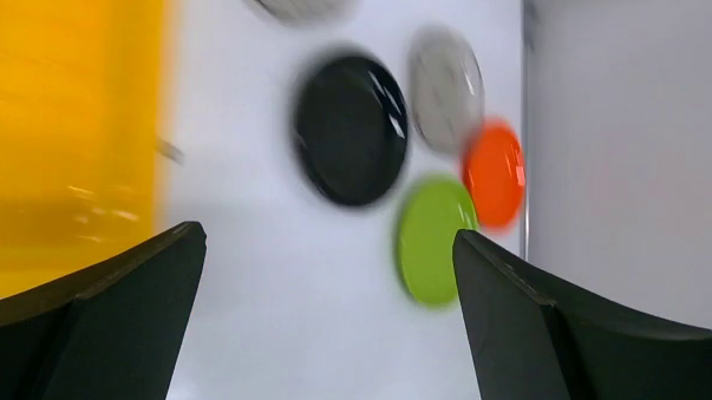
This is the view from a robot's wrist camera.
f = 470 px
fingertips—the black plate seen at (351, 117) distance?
Looks like 29.7 cm.

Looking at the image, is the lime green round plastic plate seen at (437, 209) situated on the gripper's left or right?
Right, as far as I can tell.

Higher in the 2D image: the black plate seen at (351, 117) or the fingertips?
The black plate seen at (351, 117) is higher in the 2D image.

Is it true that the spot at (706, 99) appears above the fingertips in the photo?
Yes.

